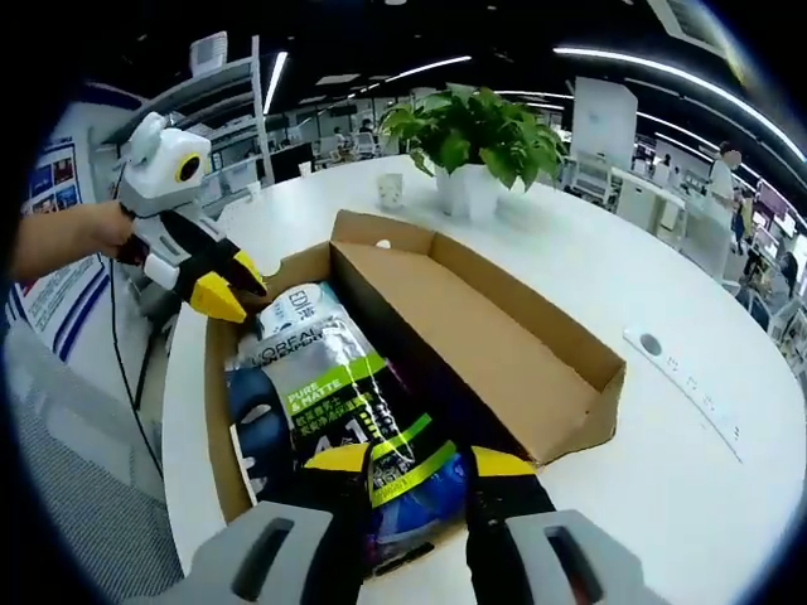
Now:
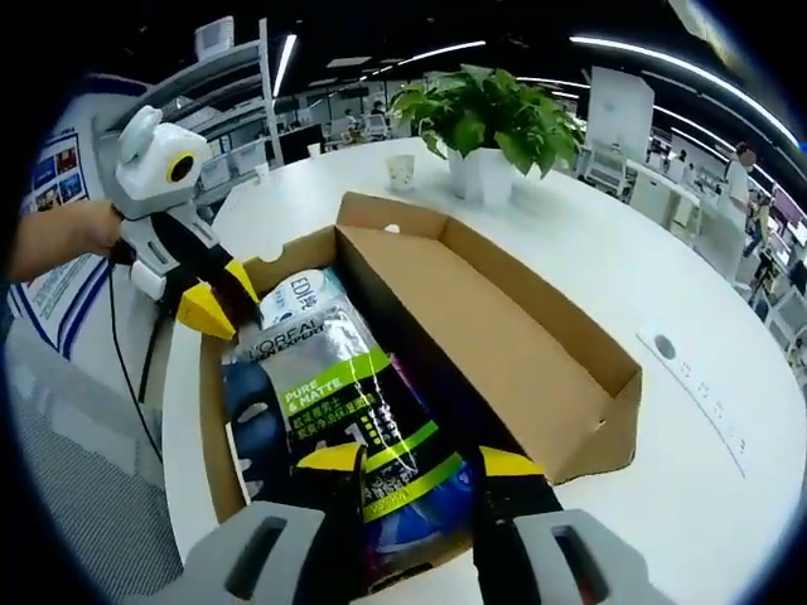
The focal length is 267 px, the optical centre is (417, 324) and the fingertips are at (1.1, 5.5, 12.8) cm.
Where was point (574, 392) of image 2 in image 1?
[561, 389]
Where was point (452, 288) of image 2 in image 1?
[441, 298]
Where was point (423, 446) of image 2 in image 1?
[419, 438]
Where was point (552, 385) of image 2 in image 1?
[539, 381]
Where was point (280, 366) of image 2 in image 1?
[282, 371]
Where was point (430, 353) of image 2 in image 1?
[424, 355]
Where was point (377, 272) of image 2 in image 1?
[371, 284]
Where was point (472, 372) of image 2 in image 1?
[463, 371]
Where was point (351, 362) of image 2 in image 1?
[348, 365]
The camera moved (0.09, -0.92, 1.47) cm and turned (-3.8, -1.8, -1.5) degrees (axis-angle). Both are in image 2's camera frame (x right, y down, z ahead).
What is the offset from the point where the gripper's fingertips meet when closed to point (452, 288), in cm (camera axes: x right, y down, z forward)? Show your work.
In image 1: (441, 298)
Lens distortion: small
Without the rotation = (441, 298) rotated by (3.8, 1.8, 1.5) degrees = (451, 281)
Disparity in y = 281 - 288 = -7 px, too small to triangulate
Depth by eye ≈ 23.1 cm
Right of the camera = (x - centre x) · depth / focal length = (452 - 417) · 23.1 / 267 = 3.0 cm
Down from the camera = (y - centre y) · depth / focal length = (288 - 324) · 23.1 / 267 = -3.1 cm
Offset = (right, down, depth) - fingertips = (3.0, -3.1, 23.1) - (1.1, 5.5, 12.8) = (1.9, -8.6, 10.3) cm
Between the fingers? no
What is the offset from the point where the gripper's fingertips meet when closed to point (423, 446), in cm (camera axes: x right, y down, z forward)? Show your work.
In image 1: (419, 438)
Lens distortion: small
Without the rotation = (419, 438) rotated by (3.8, 1.8, 1.5) degrees = (425, 418)
Disparity in y = 418 - 446 = -28 px
Pixels from centre = 418 - 324 = 94 px
Depth = (focal length · move down - pixels from centre · move ahead) / disparity = (267 · (-0.92) - 94 · 1.47) / (-28) = (-245.64 - 138.18) / (-28) = -383.82 / (-28) = 13.7 cm
Right of the camera ≈ 0.3 cm
Down from the camera ≈ 6.8 cm
Offset = (right, down, depth) - fingertips = (0.3, 6.8, 13.7) - (1.1, 5.5, 12.8) = (-0.8, 1.3, 0.9) cm
Between the fingers? maybe
